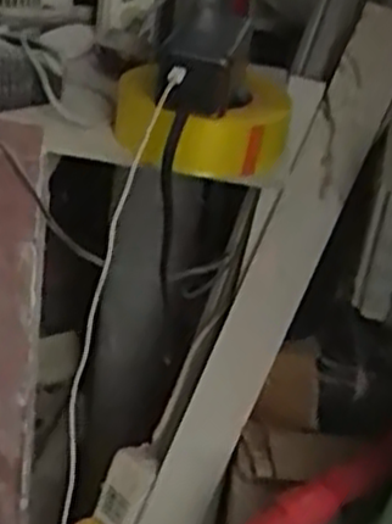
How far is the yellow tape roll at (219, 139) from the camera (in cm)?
76.8
